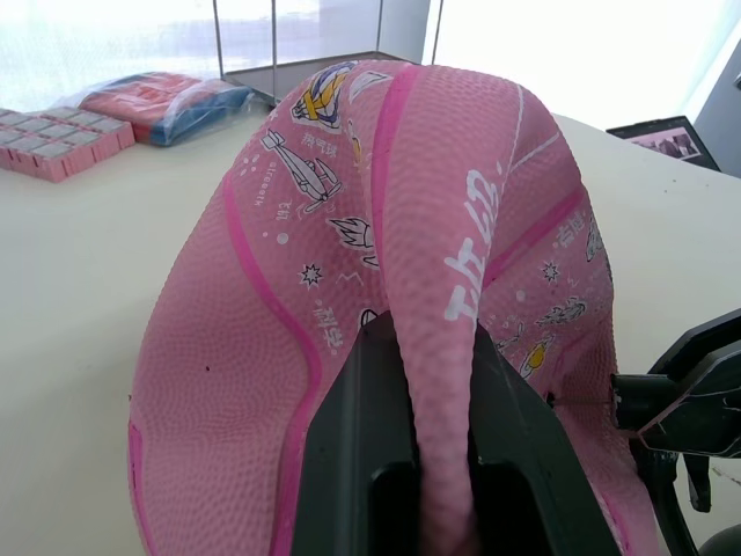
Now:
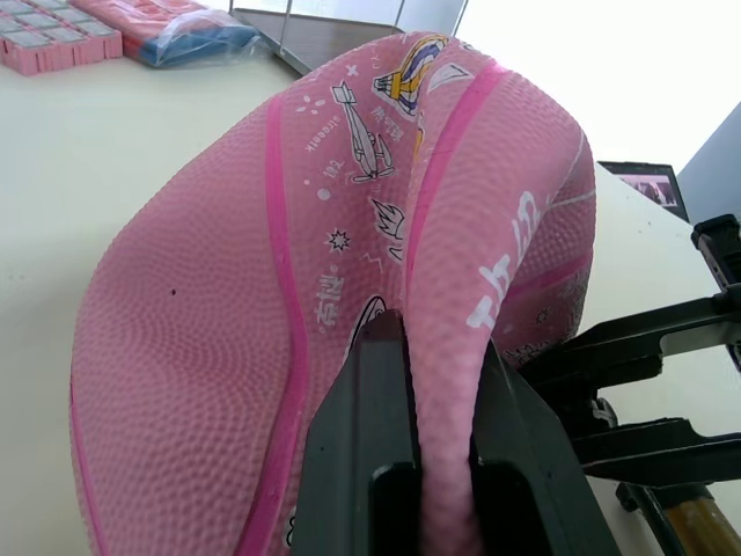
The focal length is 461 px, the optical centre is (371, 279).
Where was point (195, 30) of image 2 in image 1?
[194, 103]
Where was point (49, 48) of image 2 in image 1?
[71, 153]
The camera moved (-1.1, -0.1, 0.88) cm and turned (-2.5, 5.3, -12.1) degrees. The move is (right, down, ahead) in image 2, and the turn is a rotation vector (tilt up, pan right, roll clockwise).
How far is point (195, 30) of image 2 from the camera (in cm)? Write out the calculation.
In image 1: (194, 103)
Lens distortion: small
Without the rotation = (194, 103) rotated by (2.5, -5.3, 12.1) degrees = (186, 32)
Shift in x = 186 - 195 = -9 px, too small to triangulate
Depth ≈ 41.3 cm
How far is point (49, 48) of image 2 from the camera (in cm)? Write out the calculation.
In image 1: (71, 153)
Lens distortion: small
Without the rotation = (71, 153) rotated by (2.5, -5.3, 12.1) degrees = (40, 52)
Shift in x = 40 - 49 = -9 px, too small to triangulate
Depth ≈ 33.2 cm
